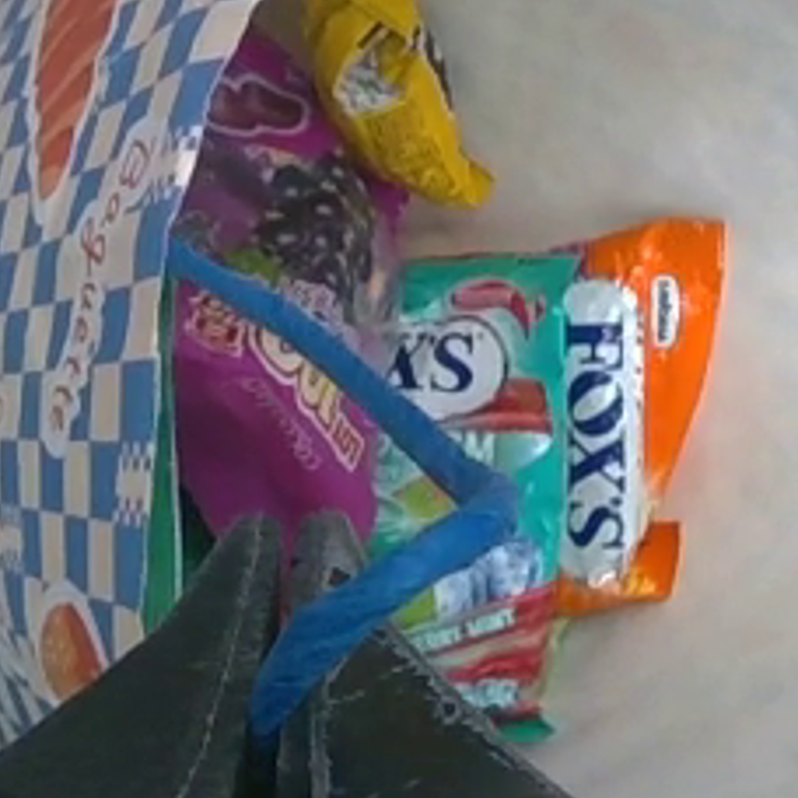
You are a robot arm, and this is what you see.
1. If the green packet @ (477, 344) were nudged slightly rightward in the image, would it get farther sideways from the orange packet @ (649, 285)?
no
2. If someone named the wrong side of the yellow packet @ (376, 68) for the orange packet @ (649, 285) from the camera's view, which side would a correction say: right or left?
right
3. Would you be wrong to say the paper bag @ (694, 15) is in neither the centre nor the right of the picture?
yes
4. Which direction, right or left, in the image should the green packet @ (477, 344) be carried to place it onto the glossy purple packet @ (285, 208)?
left
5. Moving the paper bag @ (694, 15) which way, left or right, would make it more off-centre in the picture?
right
